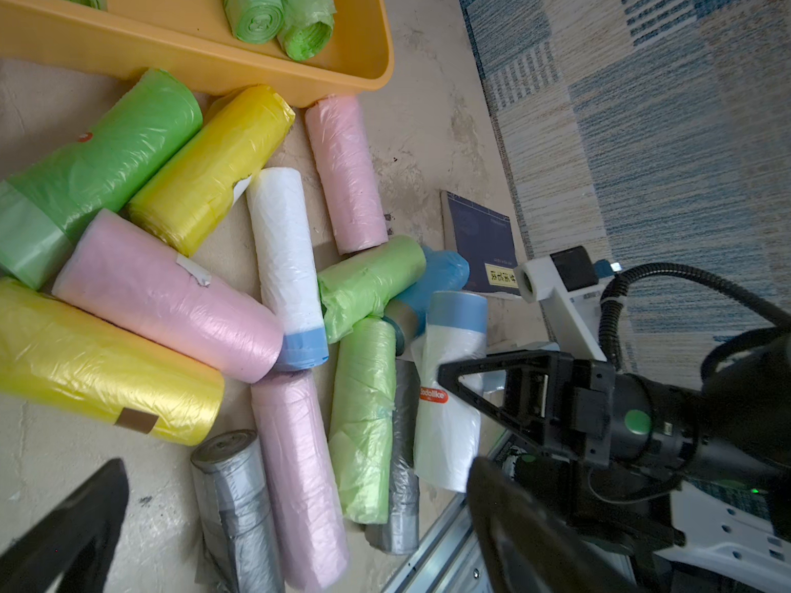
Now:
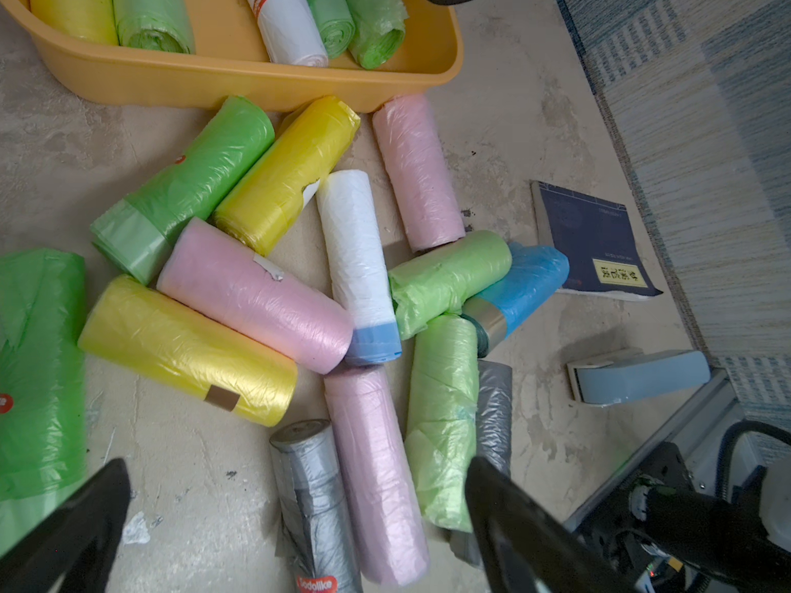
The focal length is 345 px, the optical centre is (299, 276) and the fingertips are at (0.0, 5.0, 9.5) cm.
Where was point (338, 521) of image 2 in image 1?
[264, 537]
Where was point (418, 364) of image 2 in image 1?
[342, 366]
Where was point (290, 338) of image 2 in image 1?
[217, 348]
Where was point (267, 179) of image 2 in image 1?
[193, 170]
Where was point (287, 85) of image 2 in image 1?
[217, 66]
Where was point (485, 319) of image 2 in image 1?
[402, 320]
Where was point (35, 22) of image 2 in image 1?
out of view
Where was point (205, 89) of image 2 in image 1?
[120, 56]
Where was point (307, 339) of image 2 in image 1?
[236, 349]
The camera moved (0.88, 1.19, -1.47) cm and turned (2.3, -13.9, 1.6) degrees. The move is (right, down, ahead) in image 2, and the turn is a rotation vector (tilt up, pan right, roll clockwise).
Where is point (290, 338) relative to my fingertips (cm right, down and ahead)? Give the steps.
In image 1: (217, 348)
Lens distortion: small
Corrected for the turn = (217, 348) rotated by (-2.3, 13.9, -1.6) degrees = (304, 362)
Disparity in y = 362 - 338 = 24 px
Pixels from centre = 362 - 276 = 86 px
Depth = (focal length * move down - pixels from centre * move ahead) / disparity = (345 * 1.19 - 86 * (-1.47)) / 24 = (410.55 - (-126.42)) / 24 = 536.97 / 24 = 22.4 cm
Right of the camera ≈ -0.6 cm
Down from the camera ≈ 3.8 cm
Offset = (right, down, depth) - fingertips = (-0.6, 3.8, 22.4) - (0.0, 5.0, 9.5) = (-0.6, -1.2, 12.9) cm
Is that point where the fingertips would close? no
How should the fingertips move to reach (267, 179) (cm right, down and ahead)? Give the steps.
In image 1: (193, 170)
Lens distortion: small
Corrected for the turn = (193, 170) rotated by (-2.3, 13.9, -1.6) degrees = (278, 191)
Disparity in y = 191 - 179 = 12 px
Pixels from centre = 191 - 276 = -85 px
Depth = (focal length * move down - pixels from centre * move ahead) / disparity = (345 * 1.19 - (-85) * (-1.47)) / 12 = (410.55 - 124.95) / 12 = 285.6 / 12 = 23.8 cm
Right of the camera ≈ -2.2 cm
Down from the camera ≈ -6.3 cm
Offset = (right, down, depth) - fingertips = (-2.2, -6.3, 23.8) - (0.0, 5.0, 9.5) = (-2.2, -11.3, 14.3) cm
Is that point where the fingertips would close? no
